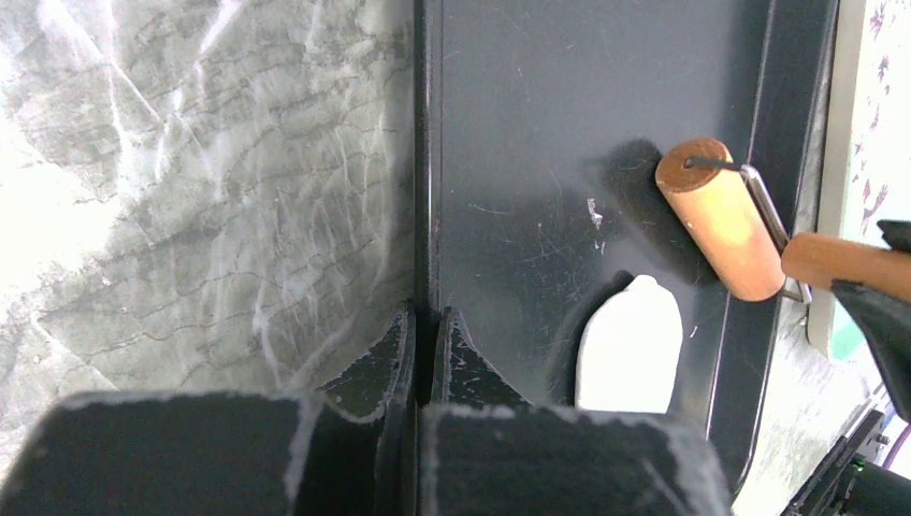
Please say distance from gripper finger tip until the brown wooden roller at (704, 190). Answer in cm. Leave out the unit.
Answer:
12.8
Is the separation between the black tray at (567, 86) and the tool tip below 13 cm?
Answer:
yes
